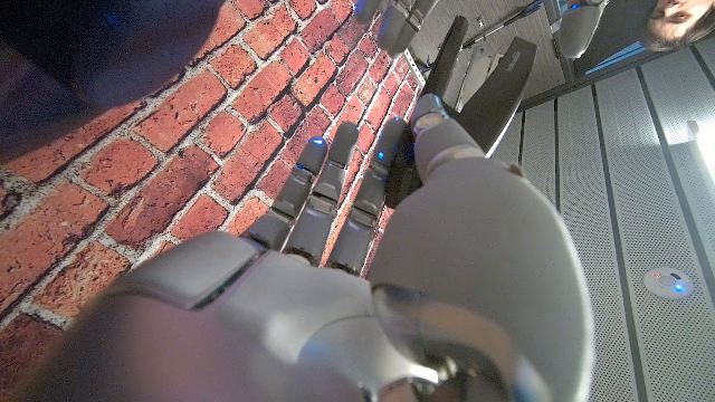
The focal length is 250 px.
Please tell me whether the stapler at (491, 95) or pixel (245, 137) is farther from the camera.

Pixel (245, 137) is the more distant one.

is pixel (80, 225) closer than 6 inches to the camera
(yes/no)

no

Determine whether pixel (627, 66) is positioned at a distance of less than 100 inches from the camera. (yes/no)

yes

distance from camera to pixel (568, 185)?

The camera is 52.8 inches from pixel (568, 185).

